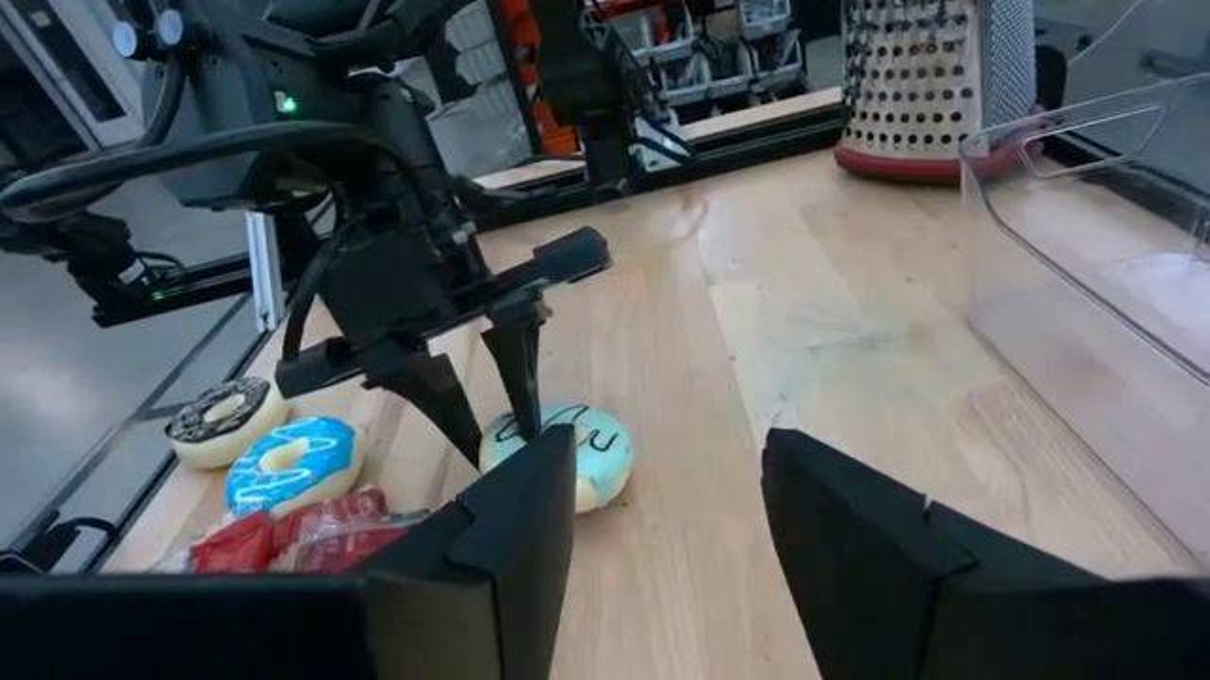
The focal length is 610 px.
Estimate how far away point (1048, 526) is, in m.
0.260
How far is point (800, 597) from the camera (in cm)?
9.0
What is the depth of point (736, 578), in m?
0.277
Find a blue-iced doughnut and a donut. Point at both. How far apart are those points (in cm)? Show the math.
Blue-iced doughnut: pixel (602, 441), depth ~ 32.2 cm
Donut: pixel (295, 471), depth ~ 36.8 cm
Gap across the image ~ 18.8 cm
Depth gap = 36.8 - 32.2 = 4.6 cm
Straight-line distance = sqrt(gap across the image**2 + depth gap**2) = sqrt(18.8**2 + 4.6**2) = 19.4 cm
